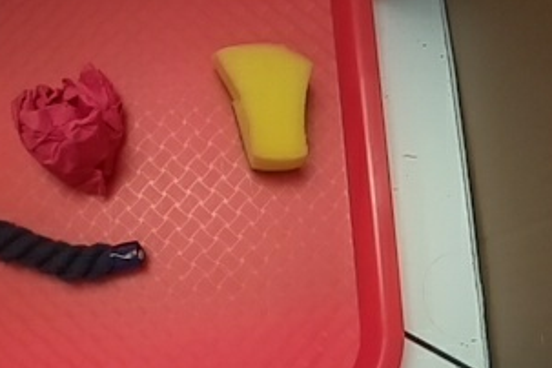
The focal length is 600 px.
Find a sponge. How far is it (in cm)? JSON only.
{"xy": [266, 104], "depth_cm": 29.3}
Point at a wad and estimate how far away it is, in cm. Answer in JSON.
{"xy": [73, 126], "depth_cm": 28.4}
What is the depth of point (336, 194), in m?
0.307
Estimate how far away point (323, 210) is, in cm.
30.6
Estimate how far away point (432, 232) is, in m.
0.308
